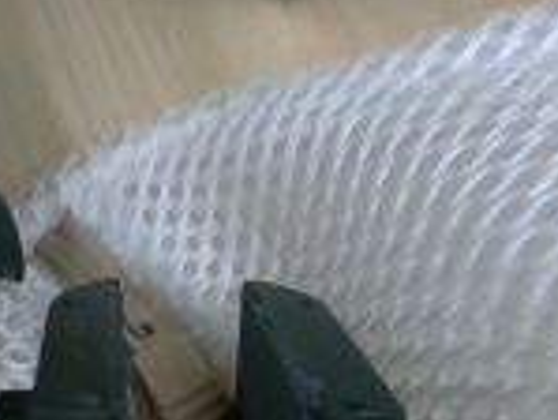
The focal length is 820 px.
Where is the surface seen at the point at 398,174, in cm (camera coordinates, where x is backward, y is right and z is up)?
(-11.1, 1.5, 0.4)

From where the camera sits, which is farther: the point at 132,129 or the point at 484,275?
the point at 132,129

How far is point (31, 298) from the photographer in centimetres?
10.6

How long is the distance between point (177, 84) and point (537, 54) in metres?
0.056

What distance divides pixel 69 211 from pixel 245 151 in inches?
1.20

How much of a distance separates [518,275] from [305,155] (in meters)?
0.033

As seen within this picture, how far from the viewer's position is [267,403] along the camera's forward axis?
8.1 centimetres

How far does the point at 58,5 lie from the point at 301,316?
9.2 centimetres

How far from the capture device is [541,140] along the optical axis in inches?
4.25

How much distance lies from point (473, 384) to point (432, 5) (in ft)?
0.245

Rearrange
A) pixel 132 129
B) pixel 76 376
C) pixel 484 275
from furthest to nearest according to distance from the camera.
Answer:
pixel 132 129 > pixel 484 275 > pixel 76 376

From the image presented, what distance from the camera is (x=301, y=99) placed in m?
0.120

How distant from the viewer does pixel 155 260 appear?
122 mm

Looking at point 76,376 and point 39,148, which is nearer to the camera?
point 76,376

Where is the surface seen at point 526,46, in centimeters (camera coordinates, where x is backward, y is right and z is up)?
(-11.8, 3.1, 2.1)

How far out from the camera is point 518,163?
0.107 metres

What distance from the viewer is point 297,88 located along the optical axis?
121mm

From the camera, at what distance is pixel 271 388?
0.080 meters

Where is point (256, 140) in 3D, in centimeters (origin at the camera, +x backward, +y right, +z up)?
(-12.0, -0.4, 1.0)

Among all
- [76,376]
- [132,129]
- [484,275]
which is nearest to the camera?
[76,376]

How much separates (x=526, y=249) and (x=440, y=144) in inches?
0.73

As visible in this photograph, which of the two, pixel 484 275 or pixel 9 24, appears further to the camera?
pixel 9 24

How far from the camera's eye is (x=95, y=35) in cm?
14.7
